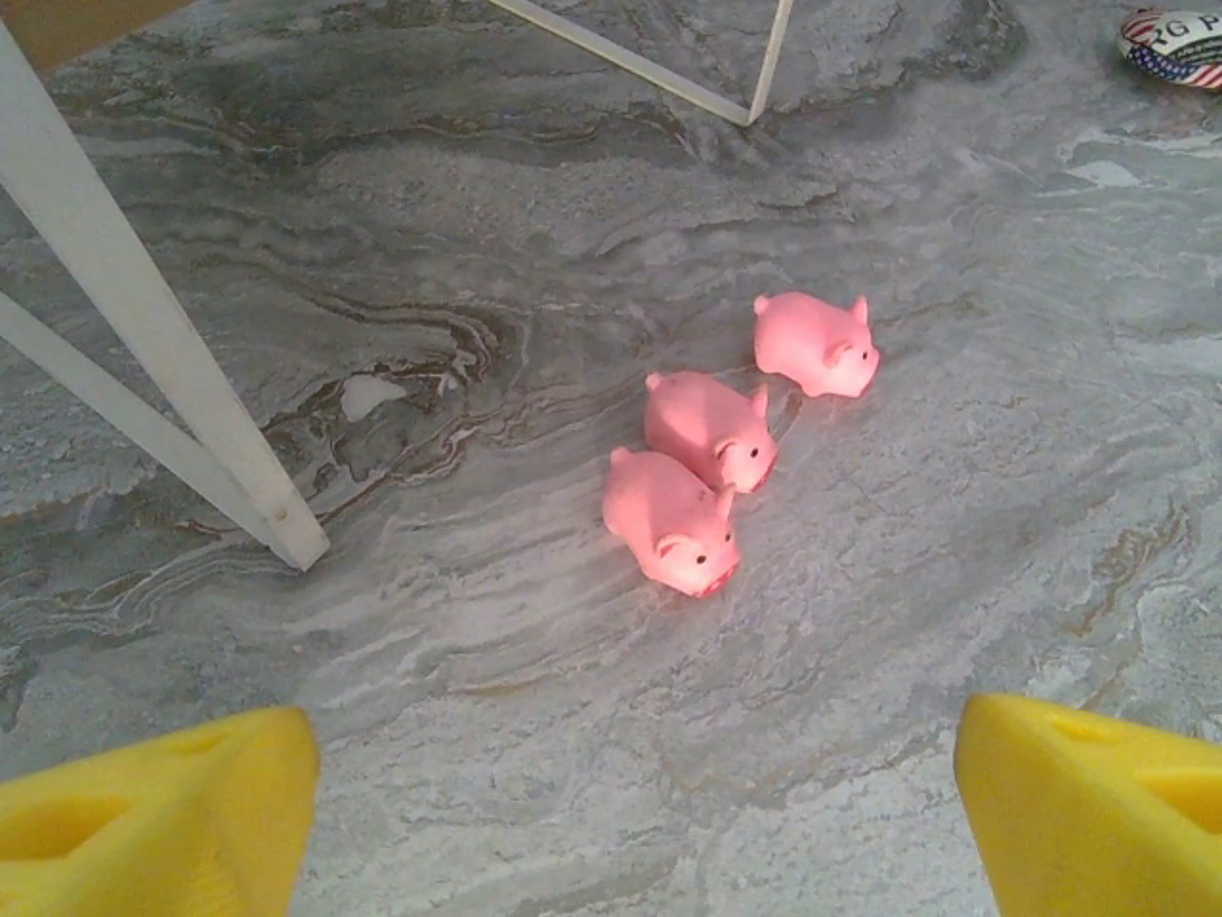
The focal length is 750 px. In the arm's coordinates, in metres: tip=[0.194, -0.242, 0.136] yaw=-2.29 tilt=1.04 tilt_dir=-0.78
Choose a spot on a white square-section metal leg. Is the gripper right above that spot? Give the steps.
White square-section metal leg: at (231, 467)
Going straight down, the gripper lands at: (580, 852)
Offset right in the image ≈ -0.086 m
Offset up in the image ≈ 0.071 m
Image right, in the arm's axes = (cos(yaw), sin(yaw)) = (cos(-2.29), sin(-2.29)) = (-0.659, -0.752)
Image up, in the arm's axes = (-sin(yaw), cos(yaw)) = (0.752, -0.659)
Move = offset right × image right + offset up × image up = -0.086 × (-0.659, -0.752) + 0.071 × (0.752, -0.659) = (0.110, 0.018) m
Target = tip + move = (0.194, -0.242) + (0.110, 0.018) = (0.304, -0.224) m
Length of the move = √(0.110² + 0.018²) = 0.111 m
Lined up (within 0.02 m)? 0.111 ≥ 0.02, so no
